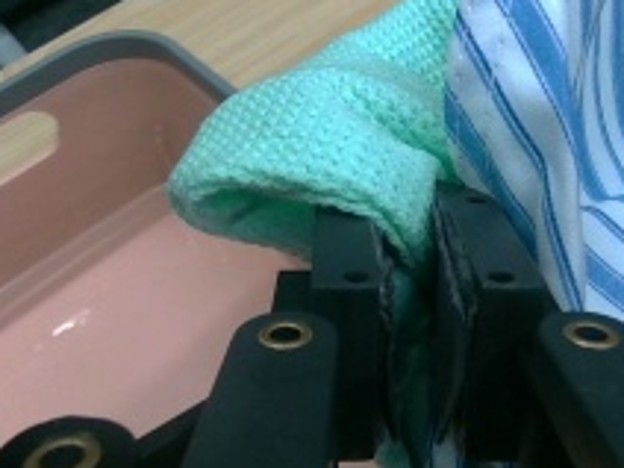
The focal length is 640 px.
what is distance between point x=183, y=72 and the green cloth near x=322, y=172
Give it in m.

0.19 m.

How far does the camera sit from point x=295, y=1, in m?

0.43 m.

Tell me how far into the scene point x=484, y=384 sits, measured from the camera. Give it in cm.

8 cm.

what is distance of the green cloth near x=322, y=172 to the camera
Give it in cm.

10 cm.

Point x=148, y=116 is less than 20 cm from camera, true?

No.

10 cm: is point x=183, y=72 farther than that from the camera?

Yes.

